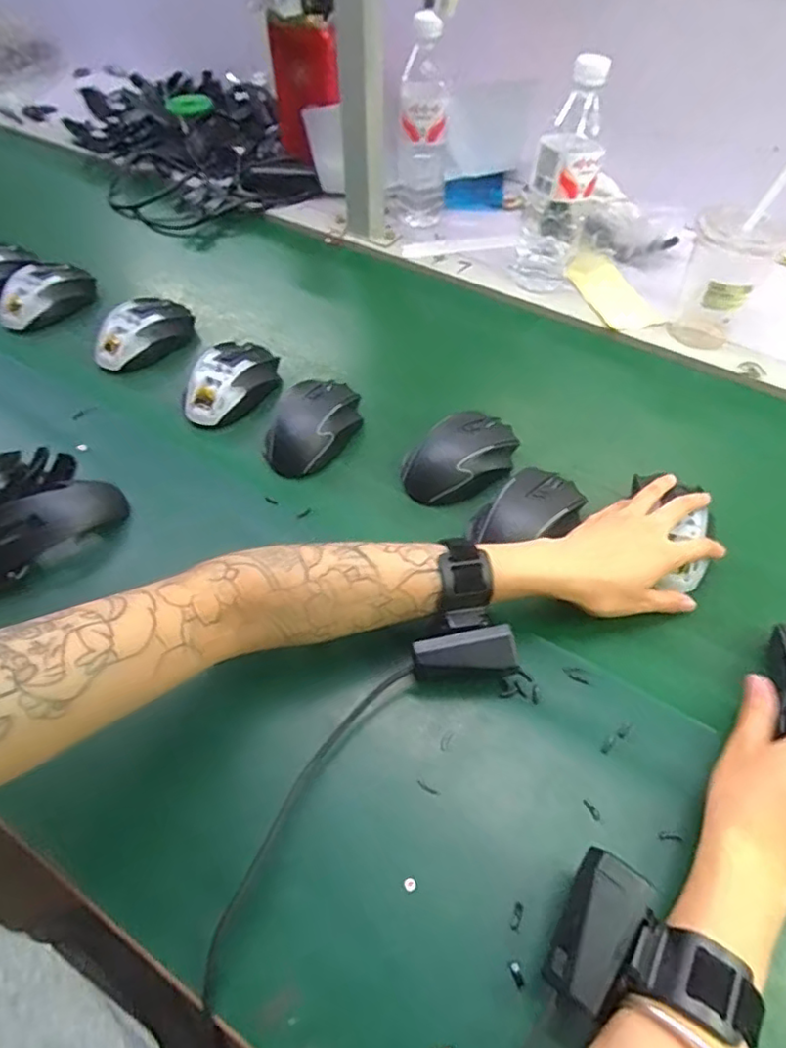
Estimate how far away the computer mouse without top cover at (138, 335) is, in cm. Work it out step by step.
Edge pixels: (93, 359), (192, 314)
Real size: about 12.0 cm
Size in the image = sqrt((192 - 93)^2 + (359 - 314)^2) = 109 px
Focal length: about 610 px
Depth = focal length * real size / size in the image = 610 * 12.0 / 109 = 67.2 cm
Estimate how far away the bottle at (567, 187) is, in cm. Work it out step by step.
Edge pixels: (595, 53), (537, 292)
Real size: about 27.4 cm
Size in the image = sqrt((595 - 537)^2 + (292 - 53)^2) = 246 px
Depth = focal length * real size / size in the image = 610 * 27.4 / 246 = 67.9 cm
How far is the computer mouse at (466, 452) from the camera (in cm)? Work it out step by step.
Edge pixels: (404, 491), (510, 426)
Real size: about 11.3 cm
Size in the image = sqrt((510 - 404)^2 + (491 - 426)^2) = 124 px
Depth = focal length * real size / size in the image = 610 * 11.3 / 124 = 55.6 cm
